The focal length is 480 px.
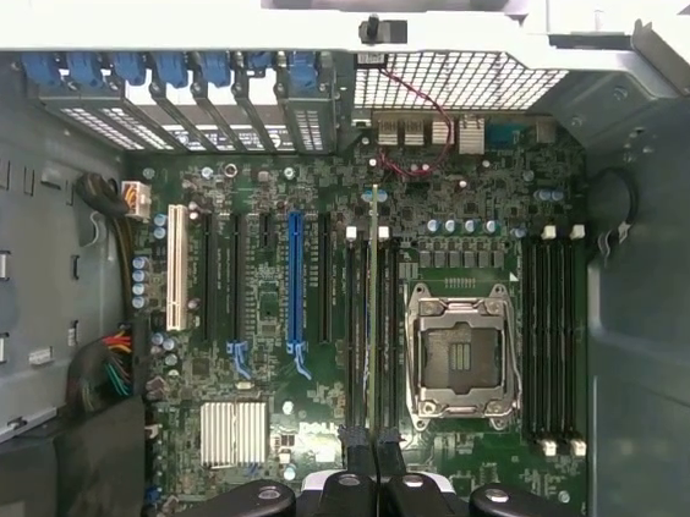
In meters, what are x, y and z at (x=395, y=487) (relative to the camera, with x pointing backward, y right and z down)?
(-0.099, 0.011, 0.048)

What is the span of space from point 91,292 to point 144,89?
13.6 cm

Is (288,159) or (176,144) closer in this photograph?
(176,144)

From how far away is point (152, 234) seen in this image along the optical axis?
34.2 cm

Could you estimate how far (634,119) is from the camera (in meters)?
0.245

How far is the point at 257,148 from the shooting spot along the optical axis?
1.082 ft

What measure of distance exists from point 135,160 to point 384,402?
9.75 inches

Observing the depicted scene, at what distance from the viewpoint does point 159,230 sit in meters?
0.336

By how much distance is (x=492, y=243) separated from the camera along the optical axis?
0.344m

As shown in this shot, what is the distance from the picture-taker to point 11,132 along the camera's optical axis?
226 mm

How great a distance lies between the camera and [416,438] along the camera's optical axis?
0.338m

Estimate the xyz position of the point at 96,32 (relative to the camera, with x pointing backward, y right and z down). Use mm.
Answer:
(-193, -100, -91)

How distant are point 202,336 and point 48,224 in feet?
0.397

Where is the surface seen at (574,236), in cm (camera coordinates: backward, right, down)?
(-32.9, 15.8, -1.5)

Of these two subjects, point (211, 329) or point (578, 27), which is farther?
point (578, 27)

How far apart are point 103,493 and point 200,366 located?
10.0 centimetres

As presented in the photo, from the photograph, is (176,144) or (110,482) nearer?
(110,482)

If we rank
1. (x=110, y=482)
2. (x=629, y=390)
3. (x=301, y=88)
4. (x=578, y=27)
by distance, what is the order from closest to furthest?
(x=301, y=88), (x=110, y=482), (x=629, y=390), (x=578, y=27)

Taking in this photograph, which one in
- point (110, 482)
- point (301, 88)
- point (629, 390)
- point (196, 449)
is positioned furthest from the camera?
point (196, 449)

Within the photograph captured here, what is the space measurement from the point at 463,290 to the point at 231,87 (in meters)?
0.205

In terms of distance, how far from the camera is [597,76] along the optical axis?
9.12 inches

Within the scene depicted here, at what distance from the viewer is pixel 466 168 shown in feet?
1.137

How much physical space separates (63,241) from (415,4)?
29.7cm
